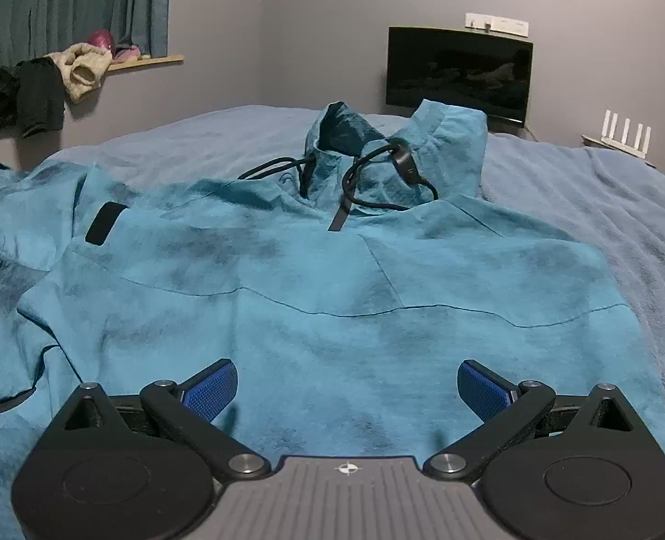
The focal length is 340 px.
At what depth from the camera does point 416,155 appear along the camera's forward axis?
373mm

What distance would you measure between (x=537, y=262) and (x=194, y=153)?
23.59 inches

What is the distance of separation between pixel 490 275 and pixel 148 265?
30.4 cm

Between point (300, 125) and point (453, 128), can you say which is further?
point (300, 125)

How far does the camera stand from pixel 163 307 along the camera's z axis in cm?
25.3

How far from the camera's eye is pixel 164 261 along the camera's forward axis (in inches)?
11.44

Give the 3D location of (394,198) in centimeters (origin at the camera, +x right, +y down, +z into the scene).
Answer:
(6.7, -7.8, 36.7)

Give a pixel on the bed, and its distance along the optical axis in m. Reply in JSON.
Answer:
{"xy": [623, 217], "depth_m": 0.374}

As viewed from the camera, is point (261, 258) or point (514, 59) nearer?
point (261, 258)

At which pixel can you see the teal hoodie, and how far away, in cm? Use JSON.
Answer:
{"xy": [345, 305], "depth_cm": 24.1}

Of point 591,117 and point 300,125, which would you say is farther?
point 591,117

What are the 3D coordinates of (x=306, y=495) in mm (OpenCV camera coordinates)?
(-5, 37, 48)

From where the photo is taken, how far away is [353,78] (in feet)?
6.063

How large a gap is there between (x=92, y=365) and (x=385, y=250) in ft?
0.818

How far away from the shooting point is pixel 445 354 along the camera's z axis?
202 mm

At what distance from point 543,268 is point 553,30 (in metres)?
1.803

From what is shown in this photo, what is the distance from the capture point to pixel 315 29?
1798 mm

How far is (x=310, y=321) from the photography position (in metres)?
0.232

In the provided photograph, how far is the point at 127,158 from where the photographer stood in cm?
53.6
